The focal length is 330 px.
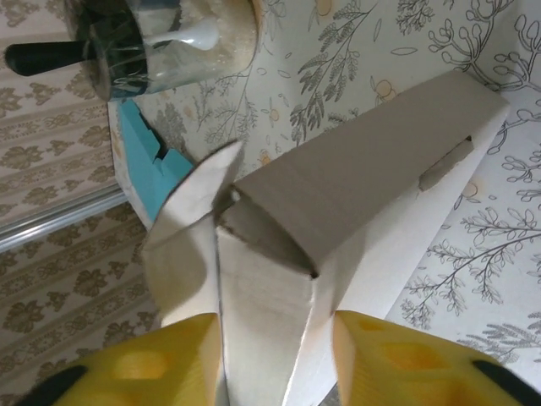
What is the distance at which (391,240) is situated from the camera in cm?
10.7

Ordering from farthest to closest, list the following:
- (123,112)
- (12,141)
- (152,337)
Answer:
(12,141) → (123,112) → (152,337)

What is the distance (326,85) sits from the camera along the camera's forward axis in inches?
8.29

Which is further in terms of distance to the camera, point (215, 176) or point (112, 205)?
point (112, 205)

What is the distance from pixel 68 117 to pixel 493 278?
672mm

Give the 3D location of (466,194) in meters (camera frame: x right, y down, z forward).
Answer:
(0.101, -0.004, 0.172)

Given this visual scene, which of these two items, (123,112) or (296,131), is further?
(123,112)

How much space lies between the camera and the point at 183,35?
201 millimetres

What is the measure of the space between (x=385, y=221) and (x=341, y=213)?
18mm

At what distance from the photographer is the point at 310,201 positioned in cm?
7.7

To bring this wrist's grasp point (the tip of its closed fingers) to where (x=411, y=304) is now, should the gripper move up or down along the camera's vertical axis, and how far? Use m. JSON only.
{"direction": "down", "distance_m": 0.037}

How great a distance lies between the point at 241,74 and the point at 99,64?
0.377ft

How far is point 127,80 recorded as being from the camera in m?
0.19

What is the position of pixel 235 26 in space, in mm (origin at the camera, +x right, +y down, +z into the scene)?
(-26, -120, 223)

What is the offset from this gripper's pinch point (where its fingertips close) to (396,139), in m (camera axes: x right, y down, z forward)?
(0.037, -0.055, 0.009)

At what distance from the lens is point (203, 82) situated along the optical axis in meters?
0.32

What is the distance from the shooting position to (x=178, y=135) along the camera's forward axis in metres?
0.42

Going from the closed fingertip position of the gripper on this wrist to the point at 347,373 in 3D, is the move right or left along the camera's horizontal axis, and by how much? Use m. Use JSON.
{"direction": "right", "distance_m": 0.017}

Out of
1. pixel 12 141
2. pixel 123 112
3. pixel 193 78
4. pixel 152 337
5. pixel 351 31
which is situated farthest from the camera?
pixel 12 141

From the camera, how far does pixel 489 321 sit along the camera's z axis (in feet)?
0.63

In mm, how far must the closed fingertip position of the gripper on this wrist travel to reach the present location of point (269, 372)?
21

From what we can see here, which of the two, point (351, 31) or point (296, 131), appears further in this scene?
point (296, 131)

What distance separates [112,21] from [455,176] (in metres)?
0.19

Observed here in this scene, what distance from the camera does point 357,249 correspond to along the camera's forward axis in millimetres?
82

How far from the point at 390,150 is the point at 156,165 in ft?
1.32

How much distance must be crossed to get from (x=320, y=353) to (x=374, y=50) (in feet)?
0.50

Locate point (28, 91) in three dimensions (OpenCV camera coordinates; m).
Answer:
(-0.380, -0.172, 0.506)
